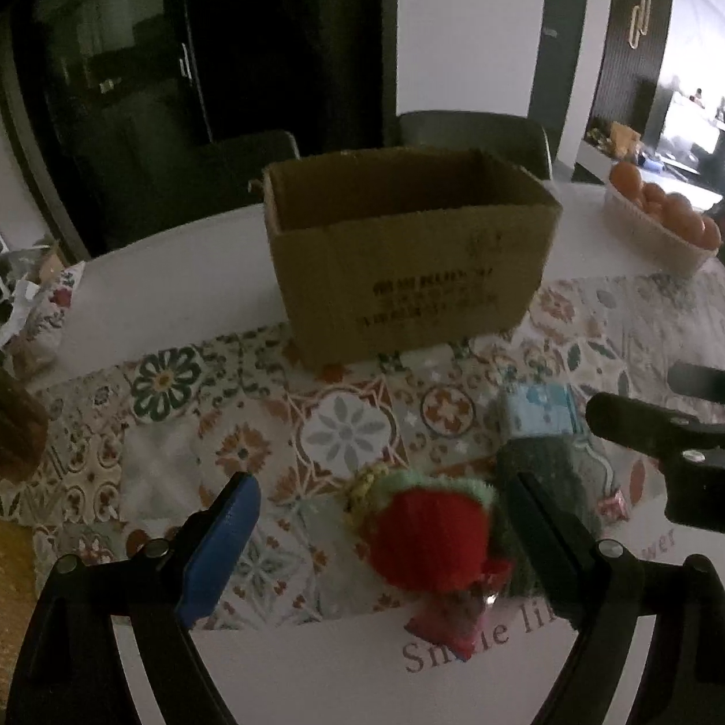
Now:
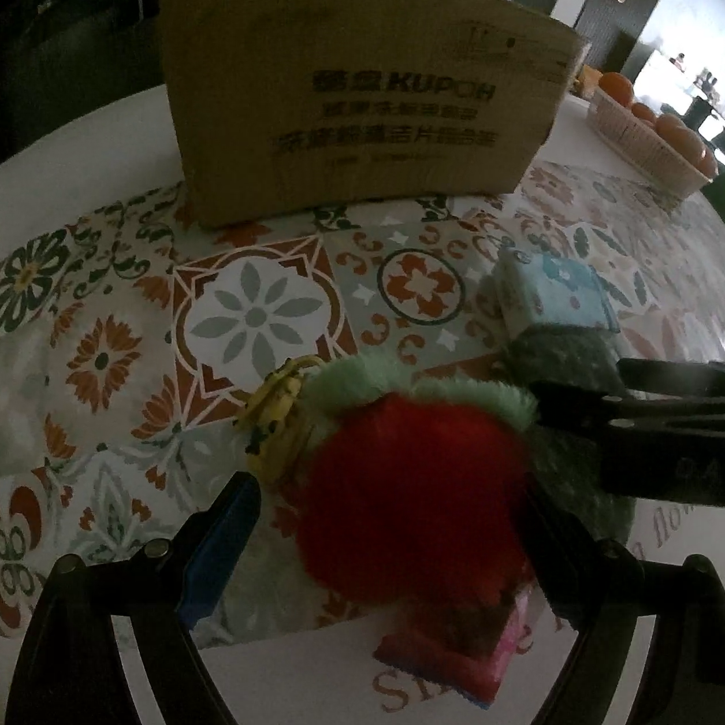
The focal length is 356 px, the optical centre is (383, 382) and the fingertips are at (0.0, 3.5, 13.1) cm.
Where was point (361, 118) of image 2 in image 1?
[405, 304]
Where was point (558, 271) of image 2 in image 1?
[538, 396]
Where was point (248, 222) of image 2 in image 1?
[336, 365]
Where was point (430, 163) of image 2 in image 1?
[455, 320]
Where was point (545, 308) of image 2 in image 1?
[522, 425]
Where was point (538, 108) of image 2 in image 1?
[528, 270]
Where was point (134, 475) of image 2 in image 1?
[269, 523]
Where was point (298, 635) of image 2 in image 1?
[361, 617]
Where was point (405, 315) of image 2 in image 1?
[436, 432]
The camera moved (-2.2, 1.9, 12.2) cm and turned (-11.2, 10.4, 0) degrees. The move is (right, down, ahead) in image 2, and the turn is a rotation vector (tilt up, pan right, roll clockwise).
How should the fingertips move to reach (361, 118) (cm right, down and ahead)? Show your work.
In image 1: (405, 304)
Lens distortion: too large to triangulate
Estimated depth ≈ 14.8 cm
Right of the camera ≈ -1.1 cm
Down from the camera ≈ -13.7 cm
Offset = (right, down, depth) − fingertips = (-1.1, -13.7, 14.8) − (0.0, 3.5, 13.1) = (-1.1, -17.2, 1.7) cm
Between the fingers? no
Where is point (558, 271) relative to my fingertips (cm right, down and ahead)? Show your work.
In image 1: (538, 396)
Lens distortion: too large to triangulate
Estimated depth ≈ 18.3 cm
Right of the camera ≈ 10.3 cm
Down from the camera ≈ -6.5 cm
Offset = (right, down, depth) − fingertips = (10.3, -6.5, 18.3) − (0.0, 3.5, 13.1) = (10.3, -10.0, 5.2) cm
Between the fingers? no
